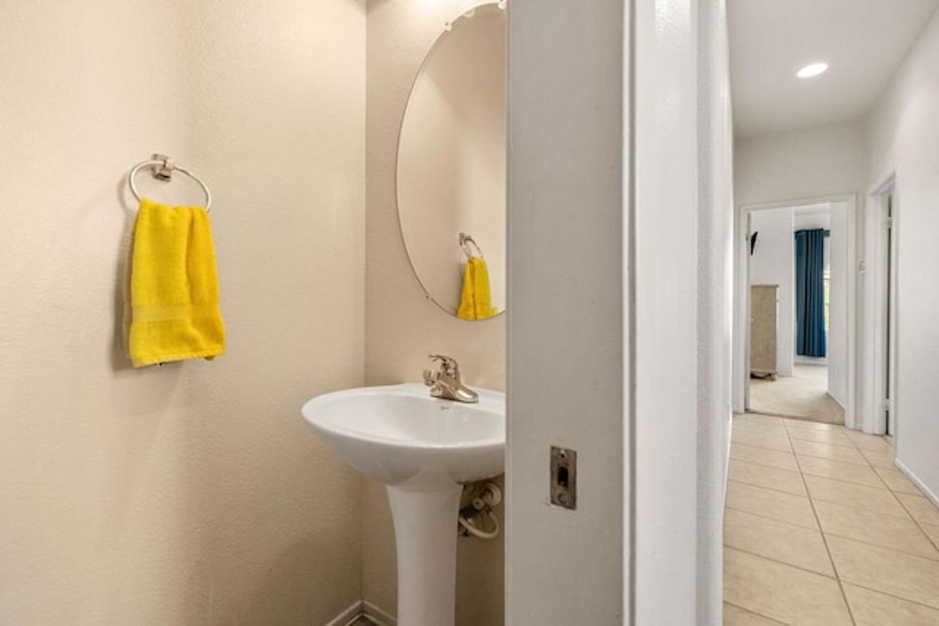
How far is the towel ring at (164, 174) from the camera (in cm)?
114.1
